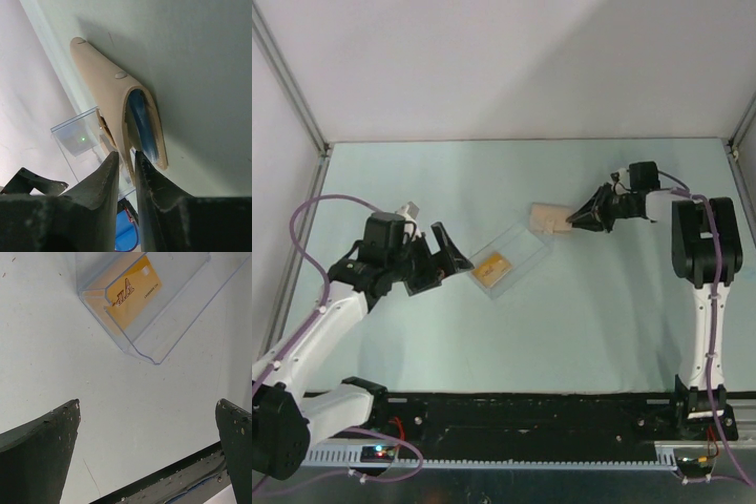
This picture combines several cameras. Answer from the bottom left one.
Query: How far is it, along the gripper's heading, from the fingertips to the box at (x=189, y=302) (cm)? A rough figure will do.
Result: 21
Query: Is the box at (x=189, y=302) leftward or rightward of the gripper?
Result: right
